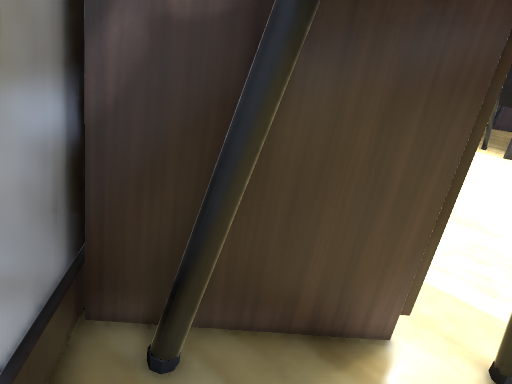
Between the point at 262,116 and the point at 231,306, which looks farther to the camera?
the point at 231,306

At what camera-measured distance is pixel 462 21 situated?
0.387 metres

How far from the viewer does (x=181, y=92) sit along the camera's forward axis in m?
0.390

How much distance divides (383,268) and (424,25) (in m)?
0.296

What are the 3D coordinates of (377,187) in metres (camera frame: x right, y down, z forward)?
(0.147, -0.005, 0.453)

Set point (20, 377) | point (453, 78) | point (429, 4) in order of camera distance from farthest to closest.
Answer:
point (453, 78), point (429, 4), point (20, 377)

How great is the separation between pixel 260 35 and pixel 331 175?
174mm

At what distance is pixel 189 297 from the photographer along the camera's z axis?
1.303 ft

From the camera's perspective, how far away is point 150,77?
0.381 metres

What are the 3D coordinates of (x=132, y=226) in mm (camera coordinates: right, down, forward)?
(-146, 41, 444)

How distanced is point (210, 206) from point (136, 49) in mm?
172

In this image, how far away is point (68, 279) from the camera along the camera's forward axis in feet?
1.439

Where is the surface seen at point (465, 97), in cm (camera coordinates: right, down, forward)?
(23.4, -10.5, 41.9)

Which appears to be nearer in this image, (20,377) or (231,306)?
(20,377)

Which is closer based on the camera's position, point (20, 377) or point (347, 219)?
point (20, 377)

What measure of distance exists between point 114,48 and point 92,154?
0.374 feet

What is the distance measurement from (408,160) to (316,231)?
0.138 metres

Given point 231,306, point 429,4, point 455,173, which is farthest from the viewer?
point 231,306

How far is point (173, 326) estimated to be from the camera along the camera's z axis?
0.411 m

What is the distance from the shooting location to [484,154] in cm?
210.1

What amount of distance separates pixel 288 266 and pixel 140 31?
1.049ft

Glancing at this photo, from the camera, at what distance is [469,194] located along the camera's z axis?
1.324 metres

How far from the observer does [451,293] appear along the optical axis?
70.2cm
